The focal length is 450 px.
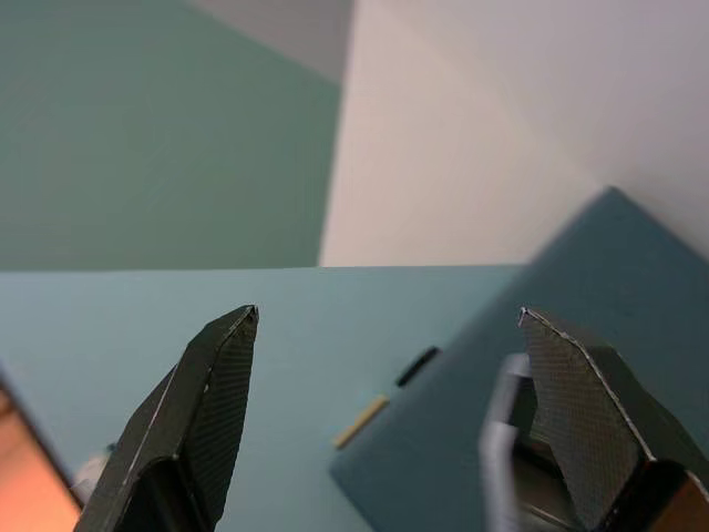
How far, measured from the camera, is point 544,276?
0.857m

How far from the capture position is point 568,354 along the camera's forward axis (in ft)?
0.289

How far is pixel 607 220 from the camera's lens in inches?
34.34

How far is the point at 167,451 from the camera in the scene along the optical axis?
0.213ft

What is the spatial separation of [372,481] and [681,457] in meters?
0.869

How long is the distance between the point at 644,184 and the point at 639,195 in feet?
0.093

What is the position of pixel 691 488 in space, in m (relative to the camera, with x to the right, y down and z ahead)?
(0.047, 0.033, 0.063)

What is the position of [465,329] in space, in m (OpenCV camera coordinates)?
(0.213, 0.142, 0.856)

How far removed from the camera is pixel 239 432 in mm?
94

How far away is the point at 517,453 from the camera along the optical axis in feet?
0.535

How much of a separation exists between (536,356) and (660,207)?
3.050ft

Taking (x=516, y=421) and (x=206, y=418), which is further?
(x=516, y=421)

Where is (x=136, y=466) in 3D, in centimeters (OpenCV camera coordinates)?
(-3.2, 3.1, 6.4)

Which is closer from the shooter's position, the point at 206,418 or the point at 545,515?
the point at 206,418

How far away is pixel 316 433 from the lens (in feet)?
2.948

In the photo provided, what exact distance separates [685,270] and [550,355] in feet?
3.131

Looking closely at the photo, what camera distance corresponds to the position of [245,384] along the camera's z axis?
100 millimetres

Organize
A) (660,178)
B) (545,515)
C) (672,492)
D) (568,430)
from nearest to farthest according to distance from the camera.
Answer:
(672,492) < (568,430) < (545,515) < (660,178)

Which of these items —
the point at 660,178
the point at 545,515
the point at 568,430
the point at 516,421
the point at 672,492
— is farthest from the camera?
the point at 660,178

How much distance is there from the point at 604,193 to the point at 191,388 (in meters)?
0.974

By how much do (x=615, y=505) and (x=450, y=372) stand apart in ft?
2.624

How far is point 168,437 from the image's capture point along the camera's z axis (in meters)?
0.067

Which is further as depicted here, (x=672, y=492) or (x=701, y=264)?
(x=701, y=264)
